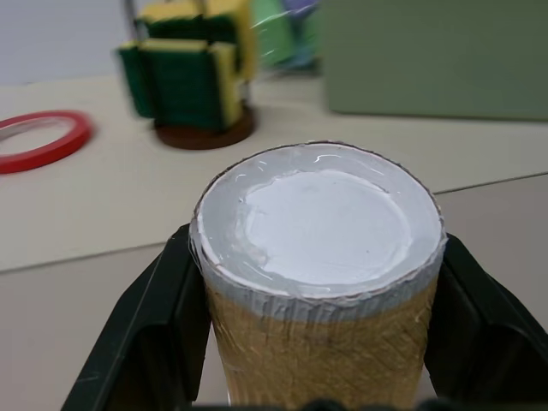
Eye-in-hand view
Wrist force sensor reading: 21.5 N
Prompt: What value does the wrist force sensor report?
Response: 21.5 N

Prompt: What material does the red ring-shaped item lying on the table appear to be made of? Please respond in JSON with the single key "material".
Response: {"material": "plastic"}

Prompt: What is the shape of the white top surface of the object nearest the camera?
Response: Round, like a disc

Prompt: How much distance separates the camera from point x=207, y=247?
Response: I'd estimate 0.065 meters.

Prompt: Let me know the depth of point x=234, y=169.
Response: It's roughly 0.082 meters from the lens.

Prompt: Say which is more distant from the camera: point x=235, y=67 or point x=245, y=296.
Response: Probably point x=235, y=67.

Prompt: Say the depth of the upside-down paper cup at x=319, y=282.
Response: 0.059 meters from the camera.

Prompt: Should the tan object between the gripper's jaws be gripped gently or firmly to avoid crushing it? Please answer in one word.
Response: Gently

